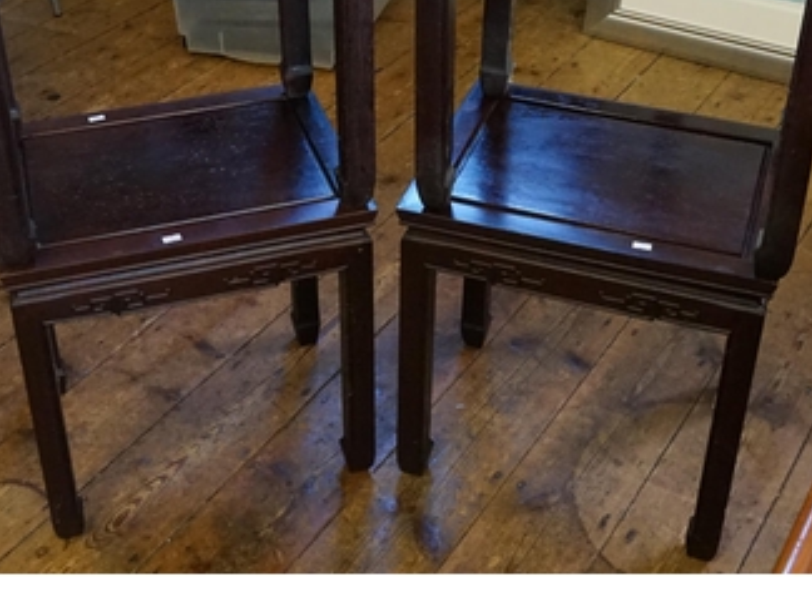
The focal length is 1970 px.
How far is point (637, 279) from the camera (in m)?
2.128
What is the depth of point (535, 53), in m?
3.345
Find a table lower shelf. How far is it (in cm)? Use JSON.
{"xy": [179, 179], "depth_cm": 223.9}
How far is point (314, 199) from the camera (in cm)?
219.6
